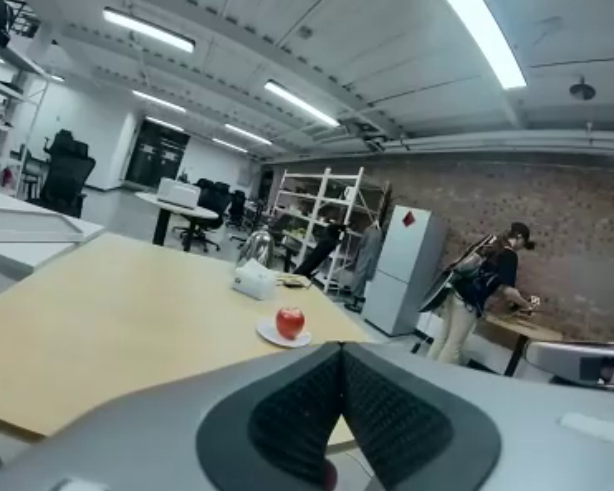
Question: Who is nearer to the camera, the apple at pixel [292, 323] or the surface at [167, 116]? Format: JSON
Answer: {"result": "apple at pixel [292, 323]"}

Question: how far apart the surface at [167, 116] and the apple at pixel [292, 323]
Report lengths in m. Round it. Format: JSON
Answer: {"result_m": 5.9}

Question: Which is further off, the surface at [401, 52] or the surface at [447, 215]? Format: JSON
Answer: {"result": "surface at [447, 215]"}

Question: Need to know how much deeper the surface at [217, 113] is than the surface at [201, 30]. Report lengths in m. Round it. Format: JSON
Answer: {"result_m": 2.8}

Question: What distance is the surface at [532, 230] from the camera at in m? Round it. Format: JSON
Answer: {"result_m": 2.0}

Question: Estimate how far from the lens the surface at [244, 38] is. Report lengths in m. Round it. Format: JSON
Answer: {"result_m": 2.2}

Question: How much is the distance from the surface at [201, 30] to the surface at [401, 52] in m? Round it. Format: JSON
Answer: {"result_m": 2.2}

